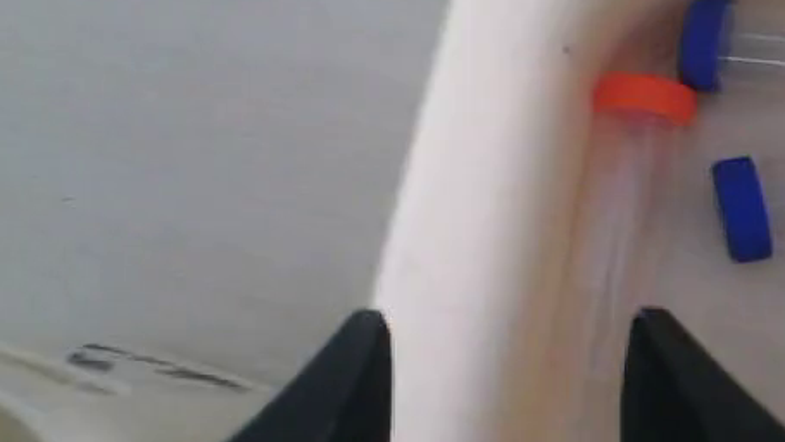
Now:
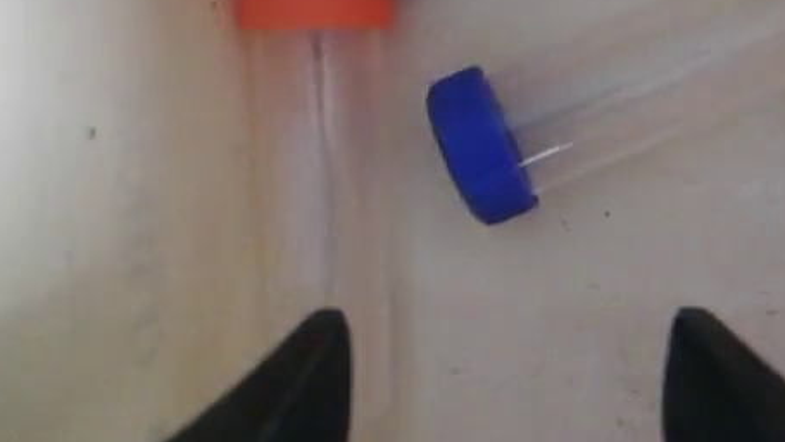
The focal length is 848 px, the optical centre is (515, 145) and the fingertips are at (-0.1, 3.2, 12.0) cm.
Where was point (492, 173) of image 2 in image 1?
[751, 225]
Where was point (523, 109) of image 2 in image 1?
[776, 189]
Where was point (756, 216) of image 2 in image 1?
out of view
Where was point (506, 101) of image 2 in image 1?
[764, 182]
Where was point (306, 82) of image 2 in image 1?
[627, 146]
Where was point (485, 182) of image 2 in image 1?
[744, 229]
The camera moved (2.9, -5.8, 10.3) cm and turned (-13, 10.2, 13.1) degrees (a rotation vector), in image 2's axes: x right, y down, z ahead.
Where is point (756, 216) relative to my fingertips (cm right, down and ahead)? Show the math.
In image 1: out of view, so can't triangulate
Estimated depth ≈ 19.9 cm
Right of the camera = (x - centre x) · depth / focal length = (756 - 515) · 19.9 / 848 = 5.7 cm
Down from the camera = (y - centre y) · depth / focal length = (216 - 145) · 19.9 / 848 = 1.7 cm
Offset = (right, down, depth) - fingertips = (5.7, 1.7, 19.9) - (-0.1, 3.2, 12.0) = (5.8, -1.5, 7.9) cm
Between the fingers? no
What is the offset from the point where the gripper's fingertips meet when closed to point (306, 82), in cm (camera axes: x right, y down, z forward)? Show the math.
In image 1: (627, 146)
Lens distortion: small
Without the rotation = (627, 146) rotated by (13, -10.2, -13.1) degrees = (452, -57)
Parallax in x = 452 - 306 = 146 px
Pixels from centre = 452 - 515 = -63 px
Depth = (focal length · move right - pixels from centre · move ahead) / parallax = (848 · 2.9 - (-63) · 10.3) / 146 = (2459.2 - (-648.9)) / 146 = 3108.1 / 146 = 21.3 cm
Right of the camera = (x - centre x) · depth / focal length = (306 - 515) · 21.3 / 848 = -5.2 cm
Down from the camera = (y - centre y) · depth / focal length = (82 - 145) · 21.3 / 848 = -1.6 cm
Offset = (right, down, depth) - fingertips = (-5.2, -1.6, 21.3) - (-0.1, 3.2, 12.0) = (-5.1, -4.8, 9.3) cm
Between the fingers? no
